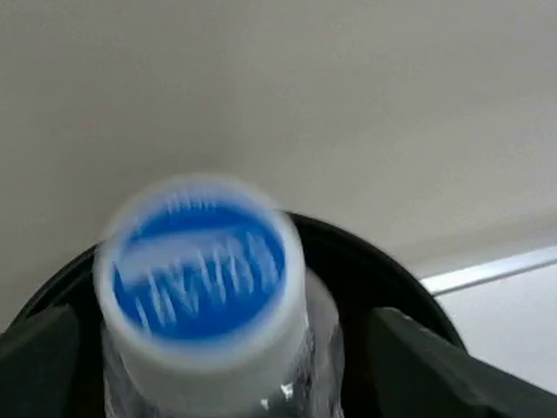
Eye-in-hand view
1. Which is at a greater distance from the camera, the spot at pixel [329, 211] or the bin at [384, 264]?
The spot at pixel [329, 211].
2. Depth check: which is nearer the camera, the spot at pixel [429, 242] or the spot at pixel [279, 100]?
The spot at pixel [279, 100].
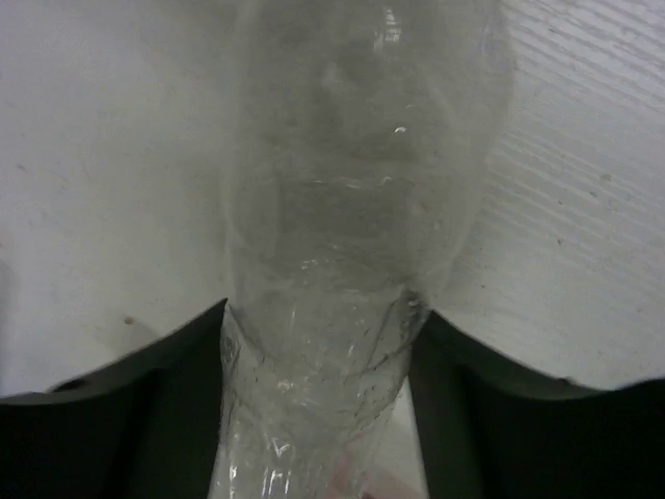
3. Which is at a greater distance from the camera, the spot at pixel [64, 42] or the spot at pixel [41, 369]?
The spot at pixel [41, 369].
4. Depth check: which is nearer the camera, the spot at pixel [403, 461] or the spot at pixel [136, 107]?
The spot at pixel [136, 107].
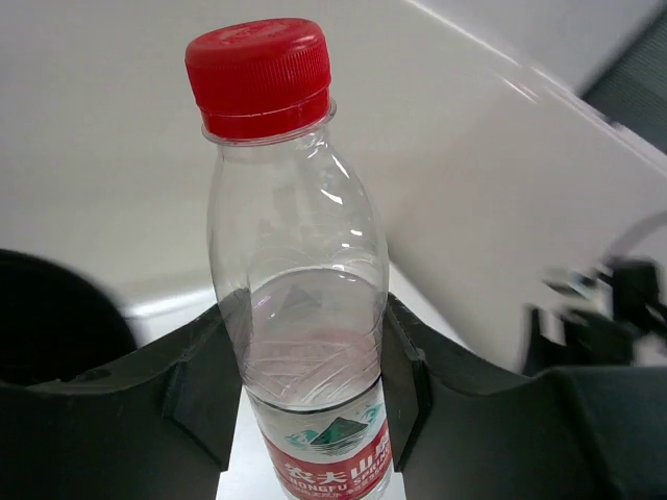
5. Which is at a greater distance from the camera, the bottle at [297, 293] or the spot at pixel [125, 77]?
The spot at pixel [125, 77].
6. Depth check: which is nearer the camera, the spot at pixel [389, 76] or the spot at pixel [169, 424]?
The spot at pixel [169, 424].
